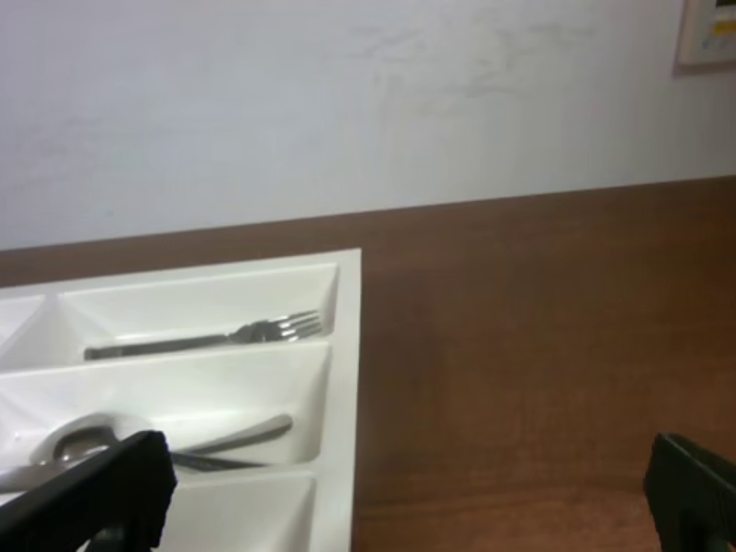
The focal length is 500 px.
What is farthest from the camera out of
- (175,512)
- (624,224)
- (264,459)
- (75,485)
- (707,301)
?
(624,224)

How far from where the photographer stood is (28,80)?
1.846ft

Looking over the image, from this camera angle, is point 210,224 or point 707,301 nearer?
point 707,301

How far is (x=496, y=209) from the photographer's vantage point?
23.52 inches

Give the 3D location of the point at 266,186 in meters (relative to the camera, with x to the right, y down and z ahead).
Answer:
(-0.124, -0.110, 0.621)

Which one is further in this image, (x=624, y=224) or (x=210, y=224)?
(x=210, y=224)

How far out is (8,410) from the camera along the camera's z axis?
0.358 m

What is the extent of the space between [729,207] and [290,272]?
48.8 cm

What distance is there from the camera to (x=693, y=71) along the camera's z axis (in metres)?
0.542

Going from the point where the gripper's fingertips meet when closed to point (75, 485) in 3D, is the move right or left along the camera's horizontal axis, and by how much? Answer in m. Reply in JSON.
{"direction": "left", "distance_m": 0.048}

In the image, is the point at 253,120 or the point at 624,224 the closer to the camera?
the point at 624,224

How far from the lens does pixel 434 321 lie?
0.419 meters

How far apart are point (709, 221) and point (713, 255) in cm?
7.8

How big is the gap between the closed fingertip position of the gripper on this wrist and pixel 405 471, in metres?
0.214

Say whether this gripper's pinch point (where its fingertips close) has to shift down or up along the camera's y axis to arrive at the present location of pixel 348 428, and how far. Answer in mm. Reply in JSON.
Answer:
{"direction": "down", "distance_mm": 47}

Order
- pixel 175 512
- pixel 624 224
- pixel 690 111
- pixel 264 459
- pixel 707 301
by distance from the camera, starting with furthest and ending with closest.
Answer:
pixel 690 111 > pixel 624 224 > pixel 707 301 > pixel 264 459 > pixel 175 512

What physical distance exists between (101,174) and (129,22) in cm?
17.9

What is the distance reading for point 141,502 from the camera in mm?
88

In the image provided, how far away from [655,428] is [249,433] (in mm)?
257

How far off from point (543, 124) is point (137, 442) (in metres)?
0.587

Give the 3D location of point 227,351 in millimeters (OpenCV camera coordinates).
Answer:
(-92, 50, 337)

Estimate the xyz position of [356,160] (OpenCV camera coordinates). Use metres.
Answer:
(-0.013, -0.140, 0.603)

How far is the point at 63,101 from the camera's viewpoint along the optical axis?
573 mm

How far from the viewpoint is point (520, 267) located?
18.71 inches

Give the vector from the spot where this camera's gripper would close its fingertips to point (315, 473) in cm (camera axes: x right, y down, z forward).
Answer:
(-3.2, 6.1, 14.9)

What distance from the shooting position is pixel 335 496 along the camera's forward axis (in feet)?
0.760

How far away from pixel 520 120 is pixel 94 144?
0.499 m
